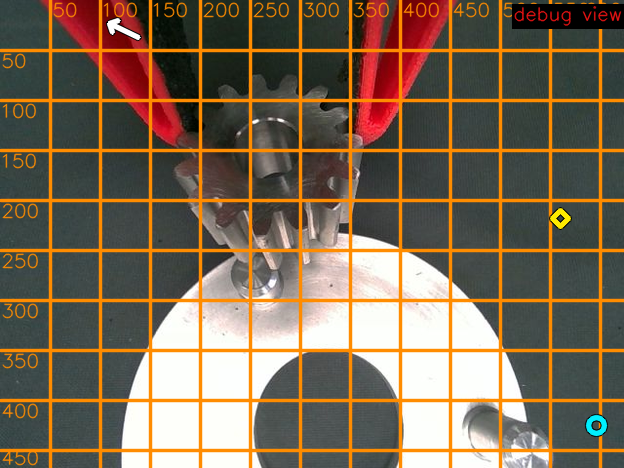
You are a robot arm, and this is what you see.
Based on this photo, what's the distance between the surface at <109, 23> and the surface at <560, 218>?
The segment joining the surface at <109, 23> and the surface at <560, 218> has a length of 6.8 inches.
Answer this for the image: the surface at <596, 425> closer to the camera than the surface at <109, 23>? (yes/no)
No
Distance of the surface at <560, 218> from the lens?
The surface at <560, 218> lies at roughly 6.2 inches from the camera.
